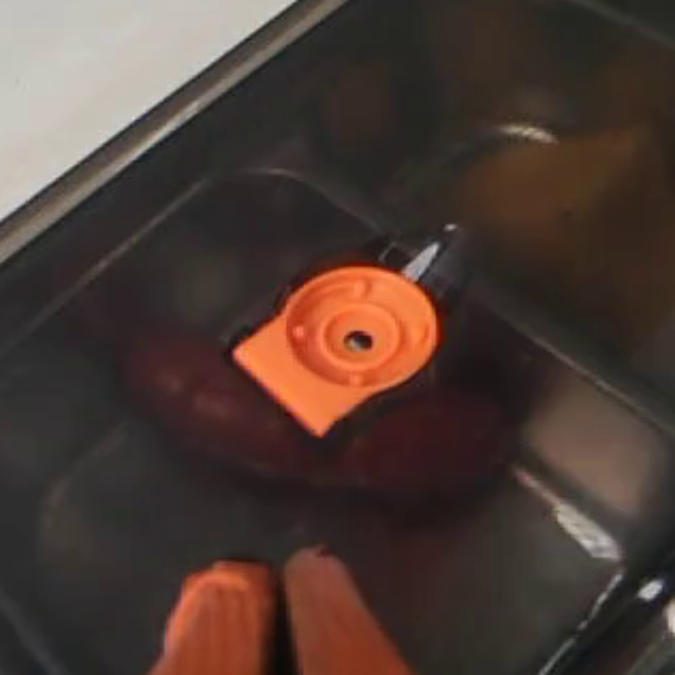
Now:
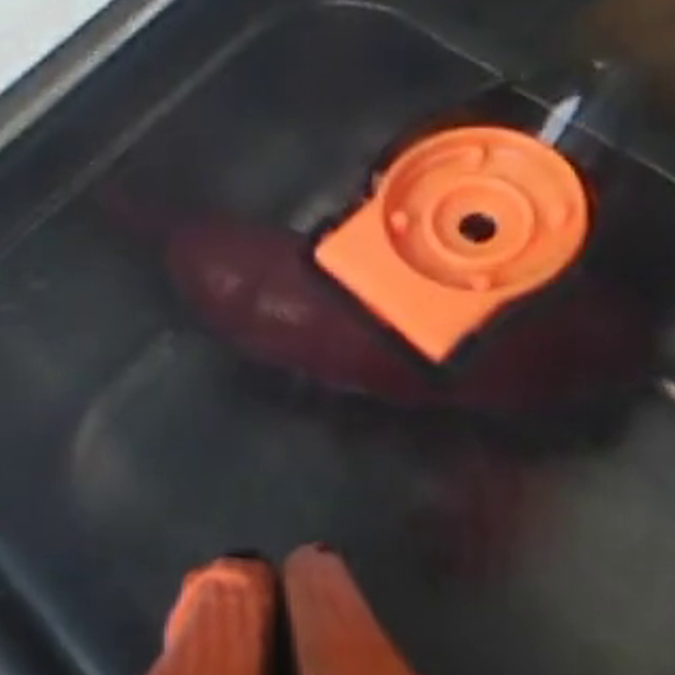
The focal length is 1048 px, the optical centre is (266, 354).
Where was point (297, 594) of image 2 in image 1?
on the gripper
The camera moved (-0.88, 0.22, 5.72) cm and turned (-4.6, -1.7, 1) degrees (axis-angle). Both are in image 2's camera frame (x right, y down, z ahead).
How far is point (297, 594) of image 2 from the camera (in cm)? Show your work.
Same point in image 1: it moves with the camera, so can't triangulate
Estimated depth ≈ 10.5 cm
